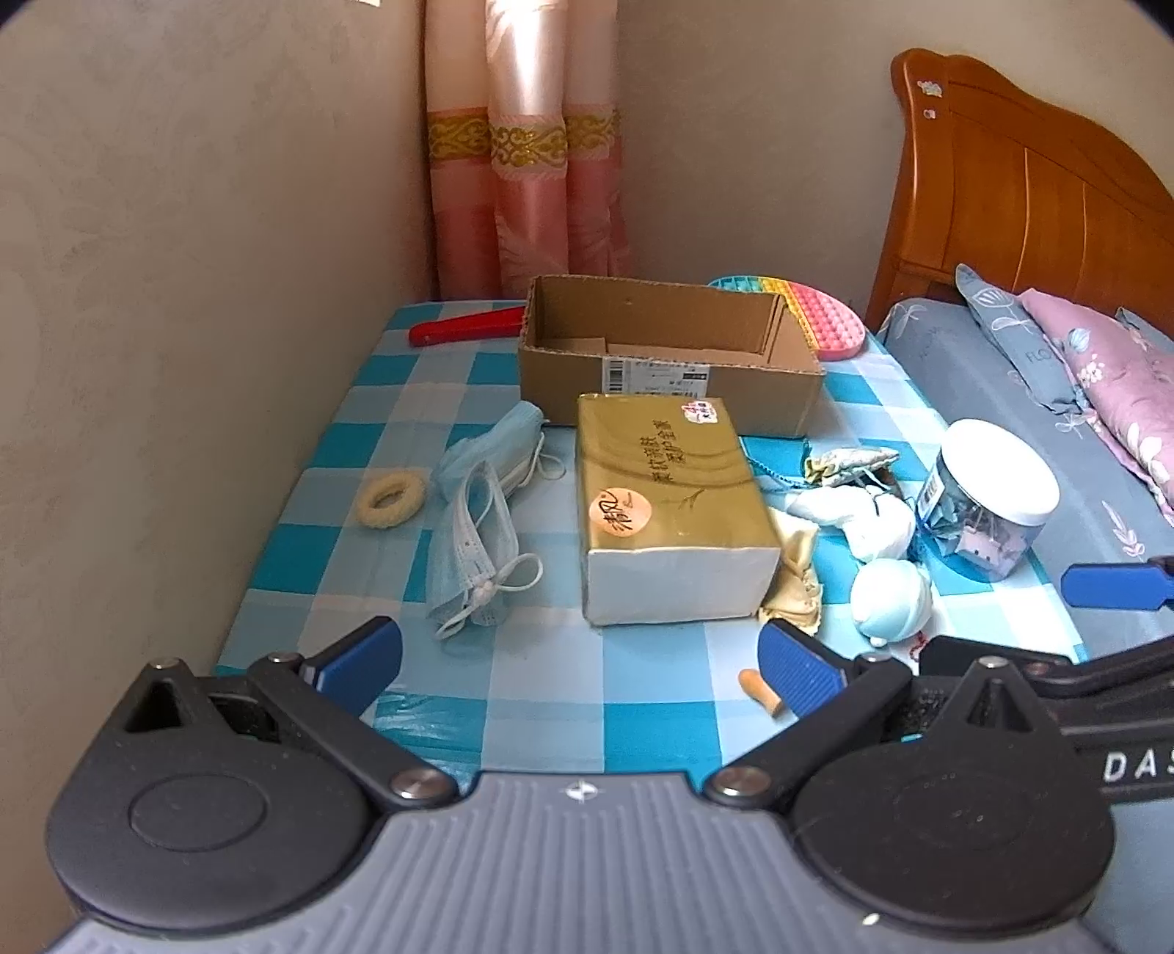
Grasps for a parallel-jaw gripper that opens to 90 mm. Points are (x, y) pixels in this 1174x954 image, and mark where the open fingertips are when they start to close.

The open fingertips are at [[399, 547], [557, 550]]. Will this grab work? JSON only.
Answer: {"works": true}

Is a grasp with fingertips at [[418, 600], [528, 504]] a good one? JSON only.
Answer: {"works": false, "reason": "slips"}

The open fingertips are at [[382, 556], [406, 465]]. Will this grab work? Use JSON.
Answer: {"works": true}

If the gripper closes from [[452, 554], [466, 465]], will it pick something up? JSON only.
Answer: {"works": false, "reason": "misses"}

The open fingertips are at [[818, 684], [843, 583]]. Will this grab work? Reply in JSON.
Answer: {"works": false, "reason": "slips"}

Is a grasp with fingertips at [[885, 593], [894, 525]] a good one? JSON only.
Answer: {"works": false, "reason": "finger_hits_object"}

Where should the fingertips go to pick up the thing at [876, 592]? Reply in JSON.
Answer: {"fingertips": [[824, 632], [936, 599]]}

